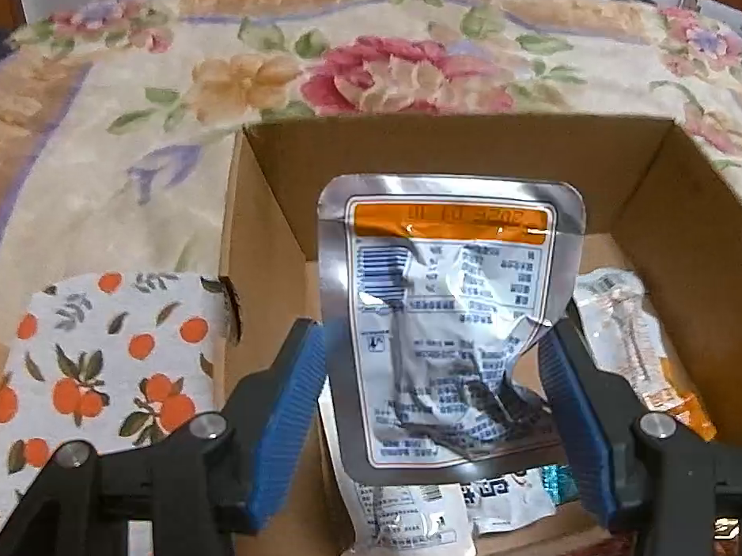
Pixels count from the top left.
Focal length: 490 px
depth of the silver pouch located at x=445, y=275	114 mm
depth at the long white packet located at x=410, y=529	211 mm
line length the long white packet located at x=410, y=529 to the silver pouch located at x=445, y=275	179 mm
